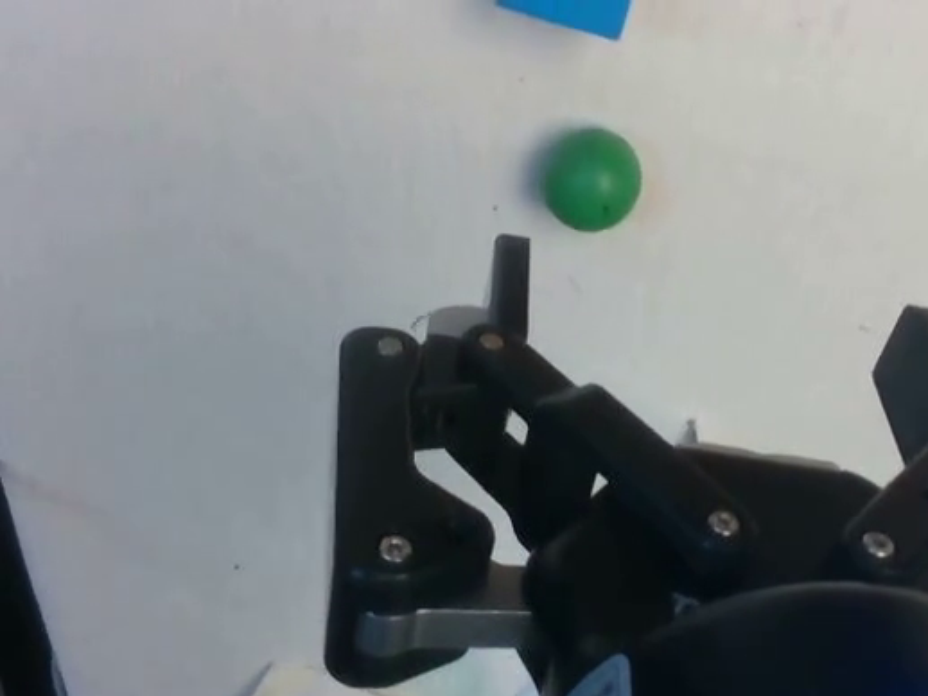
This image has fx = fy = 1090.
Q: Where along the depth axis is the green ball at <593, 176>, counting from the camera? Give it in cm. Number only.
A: 46.4
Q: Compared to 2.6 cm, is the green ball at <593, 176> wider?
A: yep
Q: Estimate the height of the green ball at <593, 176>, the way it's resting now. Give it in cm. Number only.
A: 3.9
